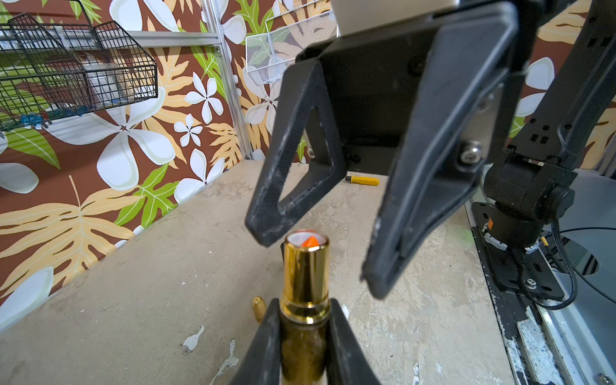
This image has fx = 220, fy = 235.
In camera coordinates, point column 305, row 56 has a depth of 4.7 in.
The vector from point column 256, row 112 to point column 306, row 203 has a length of 31.3 in.
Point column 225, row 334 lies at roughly 12.1 in from the camera.
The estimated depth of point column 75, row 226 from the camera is 18.0 in.
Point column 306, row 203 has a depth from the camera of 4.2 in.
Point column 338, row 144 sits 4.9 in from the camera.
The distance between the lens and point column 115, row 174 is 20.2 in.
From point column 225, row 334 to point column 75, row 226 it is 16.6 in.
